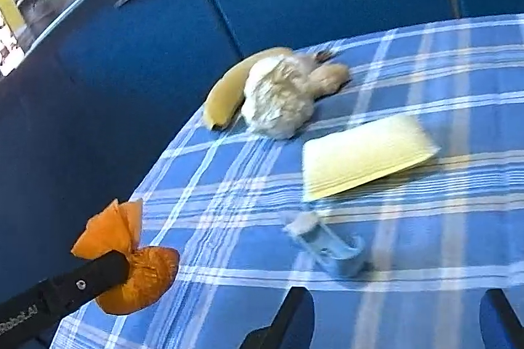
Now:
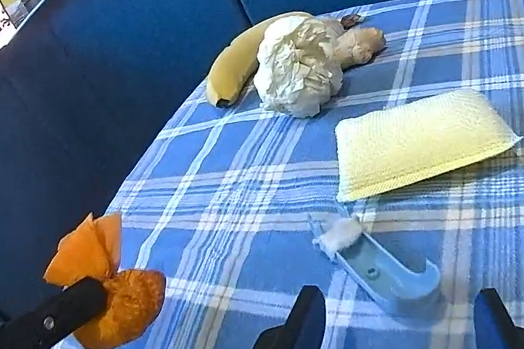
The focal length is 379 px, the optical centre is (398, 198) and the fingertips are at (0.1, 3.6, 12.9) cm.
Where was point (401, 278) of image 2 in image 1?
[342, 252]
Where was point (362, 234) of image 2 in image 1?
[318, 224]
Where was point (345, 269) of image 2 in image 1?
[306, 249]
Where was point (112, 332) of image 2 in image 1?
[133, 297]
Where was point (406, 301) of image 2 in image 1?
[341, 264]
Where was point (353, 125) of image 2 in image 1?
[316, 144]
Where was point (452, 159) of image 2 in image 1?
[387, 167]
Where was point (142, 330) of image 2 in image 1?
[158, 297]
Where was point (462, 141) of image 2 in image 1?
[395, 154]
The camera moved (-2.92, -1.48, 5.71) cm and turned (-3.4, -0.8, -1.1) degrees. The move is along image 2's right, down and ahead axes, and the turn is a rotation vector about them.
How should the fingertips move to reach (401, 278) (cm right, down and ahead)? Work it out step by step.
Same point in image 1: (342, 252)
Lens distortion: small
Corrected for the turn = (342, 252) rotated by (3.4, 0.8, 1.1) degrees = (347, 228)
Parallax in x = 347 - 401 = -54 px
Pixels from centre = 347 - 398 = -51 px
Depth = (focal length · move right - pixels from centre · move ahead) / parallax = (379 · (-2.92) - (-51) · 5.71) / (-54) = (-1106.68 - (-291.21)) / (-54) = -815.47 / (-54) = 15.1 cm
Right of the camera = (x - centre x) · depth / focal length = (401 - 398) · 15.1 / 379 = 0.1 cm
Down from the camera = (y - centre y) · depth / focal length = (278 - 198) · 15.1 / 379 = 3.2 cm
From the fingertips = (right, down, depth) - fingertips = (0.1, 3.2, 15.1) - (0.1, 3.6, 12.9) = (0.0, -0.4, 2.2) cm
Between the fingers? no
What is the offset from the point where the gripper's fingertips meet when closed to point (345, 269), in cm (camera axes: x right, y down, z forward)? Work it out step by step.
Same point in image 1: (306, 249)
Lens distortion: small
Corrected for the turn = (306, 249) rotated by (3.4, 0.8, 1.1) degrees = (311, 224)
Parallax in y = 224 - 269 = -45 px
Pixels from centre = 224 - 198 = 26 px
Depth = (focal length · move down - pixels from centre · move ahead) / parallax = (379 · (-1.48) - 26 · 5.71) / (-45) = (-560.92 - 148.46) / (-45) = -709.38 / (-45) = 15.8 cm
Right of the camera = (x - centre x) · depth / focal length = (345 - 398) · 15.8 / 379 = -2.2 cm
Down from the camera = (y - centre y) · depth / focal length = (269 - 198) · 15.8 / 379 = 3.0 cm
From the fingertips = (right, down, depth) - fingertips = (-2.2, 3.0, 15.8) - (0.1, 3.6, 12.9) = (-2.3, -0.6, 2.9) cm
Between the fingers? no
